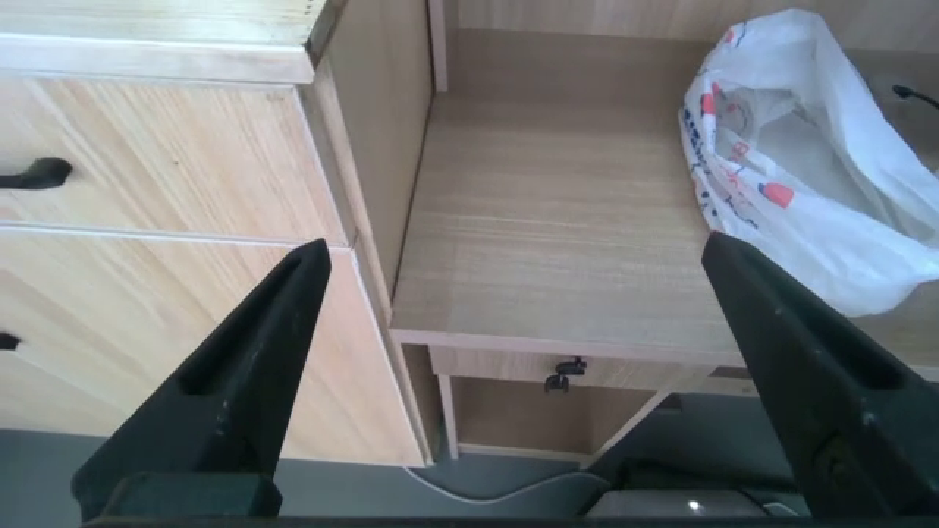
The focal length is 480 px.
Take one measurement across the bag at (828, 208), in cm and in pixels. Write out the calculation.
Physical size ≈ 31.2 cm
Edges: (713, 49), (897, 304)
Size in pixels = √((897 - 713)² + (304 - 49)²) = 314 px
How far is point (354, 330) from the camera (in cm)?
43.6
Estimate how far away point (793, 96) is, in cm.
57.1
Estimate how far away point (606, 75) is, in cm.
61.8
